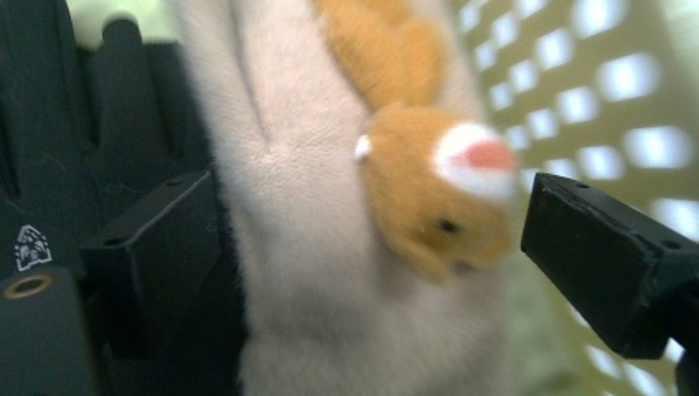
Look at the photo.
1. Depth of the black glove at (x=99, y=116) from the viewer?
Roughly 120 millimeters
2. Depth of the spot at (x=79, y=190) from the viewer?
Roughly 115 millimeters
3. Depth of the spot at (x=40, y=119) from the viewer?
Roughly 120 millimeters
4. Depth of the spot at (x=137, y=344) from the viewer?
Roughly 66 millimeters
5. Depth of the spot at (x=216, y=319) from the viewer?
Roughly 103 millimeters
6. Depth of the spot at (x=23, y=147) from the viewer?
Roughly 119 millimeters
